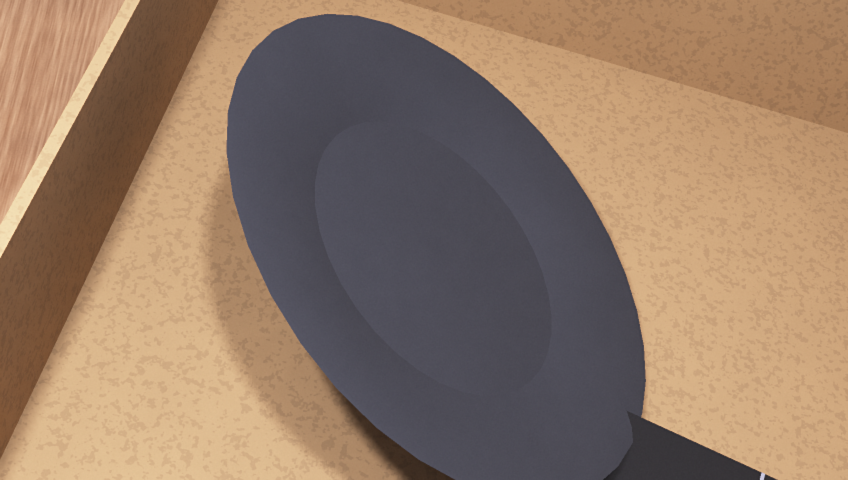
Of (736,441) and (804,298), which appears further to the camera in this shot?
(804,298)

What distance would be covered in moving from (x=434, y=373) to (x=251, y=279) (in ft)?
0.375

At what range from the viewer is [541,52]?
0.750 m

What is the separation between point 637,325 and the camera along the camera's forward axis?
2.057 ft

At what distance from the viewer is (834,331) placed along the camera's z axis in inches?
25.92

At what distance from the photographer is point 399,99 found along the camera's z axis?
602 millimetres

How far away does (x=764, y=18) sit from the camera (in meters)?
0.717

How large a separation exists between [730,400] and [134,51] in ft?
1.009

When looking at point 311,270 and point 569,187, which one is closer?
point 311,270

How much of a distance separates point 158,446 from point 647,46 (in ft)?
1.196

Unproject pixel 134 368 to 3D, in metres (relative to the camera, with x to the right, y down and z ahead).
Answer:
(-0.120, 0.053, 0.557)

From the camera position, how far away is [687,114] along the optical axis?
2.435ft

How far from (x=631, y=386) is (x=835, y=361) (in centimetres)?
11.6

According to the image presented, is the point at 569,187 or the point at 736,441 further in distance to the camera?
the point at 569,187

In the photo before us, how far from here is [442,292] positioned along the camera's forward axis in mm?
558

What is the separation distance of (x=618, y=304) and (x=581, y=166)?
97mm

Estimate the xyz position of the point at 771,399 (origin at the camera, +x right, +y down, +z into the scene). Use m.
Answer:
(0.161, 0.074, 0.621)

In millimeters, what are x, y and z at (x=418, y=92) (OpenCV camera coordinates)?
(-3, -67, 612)

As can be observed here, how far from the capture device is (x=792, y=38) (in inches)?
28.47

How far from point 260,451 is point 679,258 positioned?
243 mm

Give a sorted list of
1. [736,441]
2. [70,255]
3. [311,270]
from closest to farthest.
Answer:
1. [311,270]
2. [70,255]
3. [736,441]

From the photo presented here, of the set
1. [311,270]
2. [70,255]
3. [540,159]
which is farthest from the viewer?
[540,159]

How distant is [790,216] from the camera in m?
0.706
